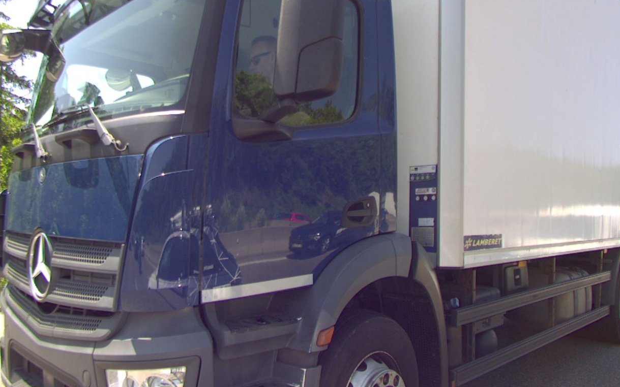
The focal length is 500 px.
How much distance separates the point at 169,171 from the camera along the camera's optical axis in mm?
2111

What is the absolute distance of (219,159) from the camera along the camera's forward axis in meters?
2.11

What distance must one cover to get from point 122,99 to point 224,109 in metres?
0.78

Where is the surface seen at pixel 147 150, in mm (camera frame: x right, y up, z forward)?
(-733, 190, 2223)

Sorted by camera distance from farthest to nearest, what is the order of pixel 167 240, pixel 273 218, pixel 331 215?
pixel 331 215, pixel 273 218, pixel 167 240

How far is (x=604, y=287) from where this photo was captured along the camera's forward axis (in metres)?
5.94

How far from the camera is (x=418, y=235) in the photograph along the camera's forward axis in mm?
3555

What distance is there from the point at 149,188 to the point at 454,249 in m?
2.01

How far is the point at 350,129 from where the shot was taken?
8.85 feet

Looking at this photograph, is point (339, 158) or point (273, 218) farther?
point (339, 158)

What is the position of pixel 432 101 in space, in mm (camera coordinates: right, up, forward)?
(792, 582, 3491)

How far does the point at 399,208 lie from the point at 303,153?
2.88 ft

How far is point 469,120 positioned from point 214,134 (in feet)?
6.22

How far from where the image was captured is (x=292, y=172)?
2.37 meters

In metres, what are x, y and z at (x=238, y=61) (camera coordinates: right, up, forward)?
(-0.30, 0.53, 2.09)

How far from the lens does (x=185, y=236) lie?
6.66 feet

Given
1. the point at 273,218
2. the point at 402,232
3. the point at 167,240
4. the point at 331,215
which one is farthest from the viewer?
the point at 402,232

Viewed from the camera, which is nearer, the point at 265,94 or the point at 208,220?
the point at 208,220

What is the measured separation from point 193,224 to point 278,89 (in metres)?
0.69

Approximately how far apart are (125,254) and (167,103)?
2.29ft

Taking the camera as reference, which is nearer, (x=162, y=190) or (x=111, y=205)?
(x=162, y=190)

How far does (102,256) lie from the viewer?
2.29 metres

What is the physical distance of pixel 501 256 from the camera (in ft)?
12.0
